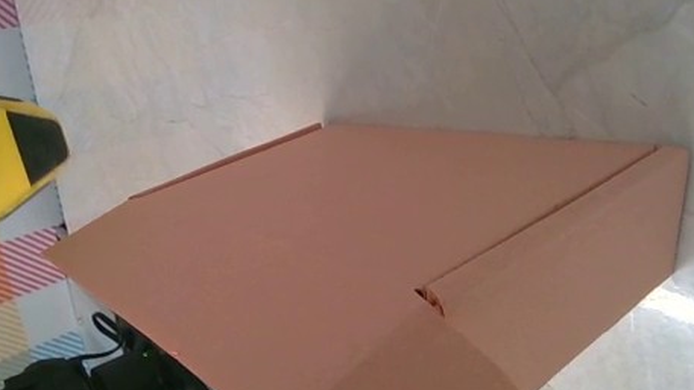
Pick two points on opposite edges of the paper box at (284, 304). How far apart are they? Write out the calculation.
True size ~ 14.3 cm
Opposite edges: (89, 291), (607, 327)
Size in pixels = sqrt((607 - 89)**2 + (327 - 291)**2) = 519 px
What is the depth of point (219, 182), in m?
0.233
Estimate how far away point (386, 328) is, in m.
0.118
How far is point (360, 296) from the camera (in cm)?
13.0
